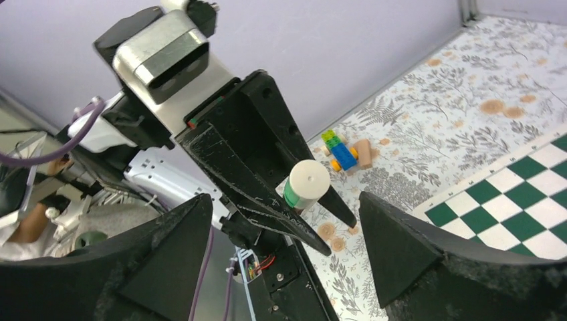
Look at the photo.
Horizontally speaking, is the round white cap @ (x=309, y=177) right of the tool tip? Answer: yes
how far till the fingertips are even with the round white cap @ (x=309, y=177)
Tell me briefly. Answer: 1.9 cm along the approach axis.
